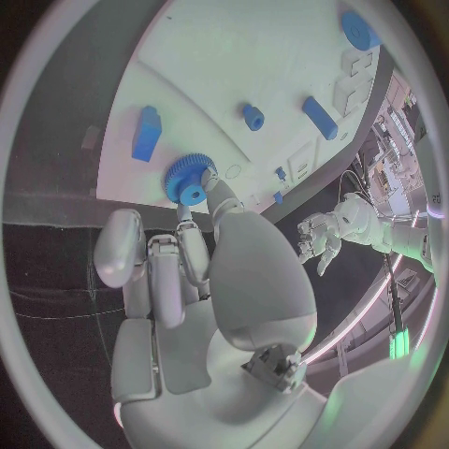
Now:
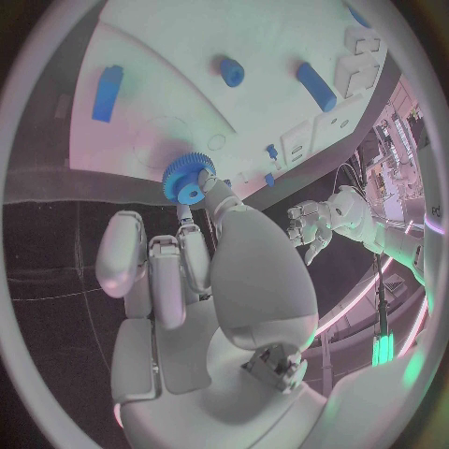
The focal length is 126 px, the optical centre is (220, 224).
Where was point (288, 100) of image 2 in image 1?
[295, 129]
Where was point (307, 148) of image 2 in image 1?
[311, 164]
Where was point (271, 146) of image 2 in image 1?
[280, 168]
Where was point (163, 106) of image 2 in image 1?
[190, 144]
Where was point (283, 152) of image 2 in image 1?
[290, 171]
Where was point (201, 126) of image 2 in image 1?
[221, 159]
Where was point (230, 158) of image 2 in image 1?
[244, 184]
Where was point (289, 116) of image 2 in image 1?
[295, 140]
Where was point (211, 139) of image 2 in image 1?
[229, 170]
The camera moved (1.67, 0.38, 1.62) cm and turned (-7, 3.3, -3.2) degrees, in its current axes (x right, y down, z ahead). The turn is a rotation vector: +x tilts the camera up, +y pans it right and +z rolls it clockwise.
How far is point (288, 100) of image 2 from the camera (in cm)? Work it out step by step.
In image 1: (295, 129)
Lens distortion: too large to triangulate
Estimated depth ≈ 9.4 cm
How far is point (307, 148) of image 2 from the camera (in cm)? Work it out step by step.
In image 1: (311, 164)
Lens distortion: too large to triangulate
Estimated depth ≈ 20.9 cm
